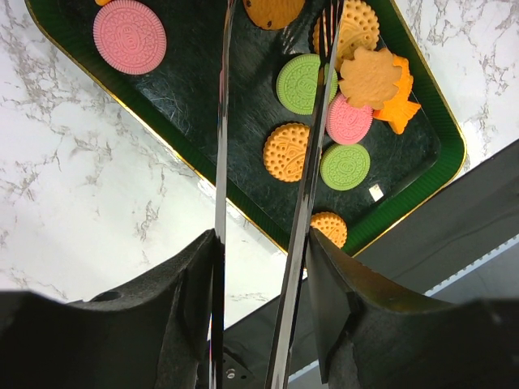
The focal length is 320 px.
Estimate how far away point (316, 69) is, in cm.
22.3
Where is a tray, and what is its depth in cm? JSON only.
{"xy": [173, 99], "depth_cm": 23.3}
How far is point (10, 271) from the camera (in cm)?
27.3
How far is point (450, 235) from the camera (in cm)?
34.0
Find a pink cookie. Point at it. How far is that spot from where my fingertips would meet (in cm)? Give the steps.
Where the fingertips would meet: at (260, 235), depth ≈ 14.9 cm
Pink cookie: at (128, 32), depth ≈ 20.3 cm
Ahead = object depth - fingertip depth = 20.3 - 14.9 = 5.4 cm
Right of the fingertips ≈ -8.6 cm
Down from the fingertips ≈ -12.4 cm
Total distance = sqrt(ahead^2 + right^2 + down^2) = sqrt(5.4^2 + (-8.6)^2 + (-12.4)^2) = 16.0 cm
